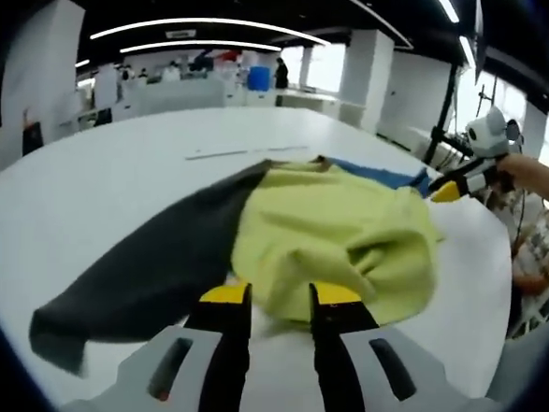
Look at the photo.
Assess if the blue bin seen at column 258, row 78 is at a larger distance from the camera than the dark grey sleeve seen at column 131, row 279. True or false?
true

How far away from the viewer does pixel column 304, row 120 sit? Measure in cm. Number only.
75.2

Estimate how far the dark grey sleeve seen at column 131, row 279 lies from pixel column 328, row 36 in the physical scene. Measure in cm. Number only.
638.9

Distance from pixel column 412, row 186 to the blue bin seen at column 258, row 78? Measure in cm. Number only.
246.5

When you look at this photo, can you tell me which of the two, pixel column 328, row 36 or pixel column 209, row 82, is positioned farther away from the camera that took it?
pixel column 328, row 36

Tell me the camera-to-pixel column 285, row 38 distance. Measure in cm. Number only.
476.3

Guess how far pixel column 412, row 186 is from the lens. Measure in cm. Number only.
36.8

